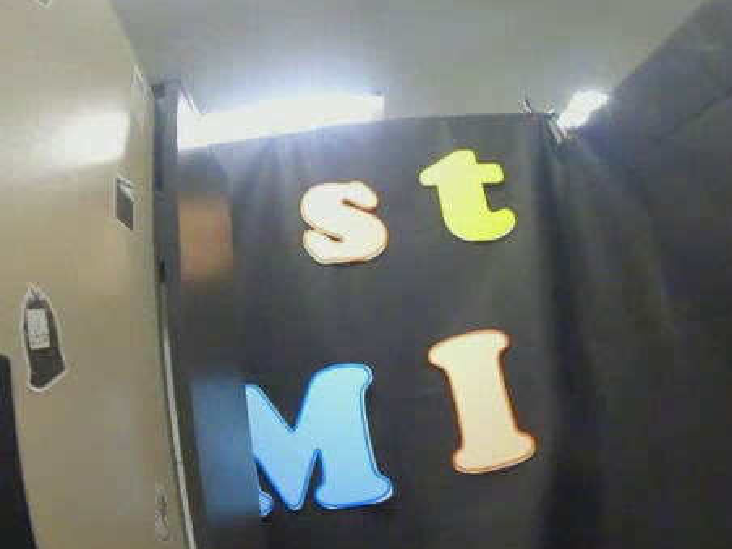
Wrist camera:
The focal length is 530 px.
Question: Estimate the real-world distance between the point at (596,423) and the point at (659,475). Answer in cm.
Answer: 17.6 cm

Question: Please determine whether the point at (418,117) is closer to the camera than the point at (596,423). (Y/N)
Answer: N

Question: Determine the distance from the point at (300,509) to the point at (418,117). Answer in cm.
Answer: 104.2 cm

Question: What's the distance from my viewpoint to the point at (616,389)? Answer in cm.
Answer: 82.1 cm

Question: the point at (340,191) or the point at (659,475) nearer to camera
Answer: the point at (659,475)

